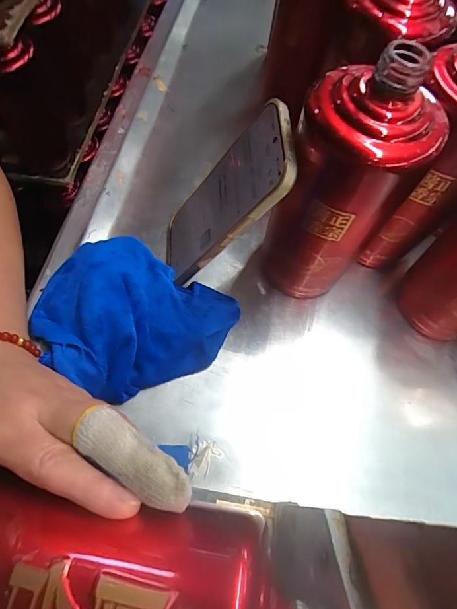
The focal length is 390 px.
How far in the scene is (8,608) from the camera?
0.15 m

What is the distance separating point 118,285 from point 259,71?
35.9 centimetres

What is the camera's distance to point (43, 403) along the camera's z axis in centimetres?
20.2

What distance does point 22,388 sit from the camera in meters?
0.21

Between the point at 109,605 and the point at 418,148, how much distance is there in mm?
254

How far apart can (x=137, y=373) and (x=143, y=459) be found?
132 mm

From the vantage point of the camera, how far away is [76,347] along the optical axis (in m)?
0.28

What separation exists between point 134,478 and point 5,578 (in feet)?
0.19

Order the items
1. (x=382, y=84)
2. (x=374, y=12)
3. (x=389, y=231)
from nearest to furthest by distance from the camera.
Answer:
(x=382, y=84)
(x=374, y=12)
(x=389, y=231)

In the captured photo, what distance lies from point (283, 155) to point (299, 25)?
203mm

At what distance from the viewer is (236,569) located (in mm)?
163

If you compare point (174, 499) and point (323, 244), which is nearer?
point (174, 499)

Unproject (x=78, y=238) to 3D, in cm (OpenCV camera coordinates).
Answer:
(-14.1, -6.3, 36.2)

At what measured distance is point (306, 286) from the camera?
334mm

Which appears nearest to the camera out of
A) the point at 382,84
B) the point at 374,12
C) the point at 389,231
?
the point at 382,84

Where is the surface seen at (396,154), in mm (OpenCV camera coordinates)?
(92, -82, 211)

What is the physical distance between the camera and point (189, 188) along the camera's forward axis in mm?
397

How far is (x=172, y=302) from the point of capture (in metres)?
0.32

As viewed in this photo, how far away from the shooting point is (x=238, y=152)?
0.947 ft

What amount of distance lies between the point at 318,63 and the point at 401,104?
0.21 metres

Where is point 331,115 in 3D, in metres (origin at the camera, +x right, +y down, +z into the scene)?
(0.056, -0.103, 0.210)

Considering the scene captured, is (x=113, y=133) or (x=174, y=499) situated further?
(x=113, y=133)

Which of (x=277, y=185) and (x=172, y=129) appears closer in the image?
(x=277, y=185)
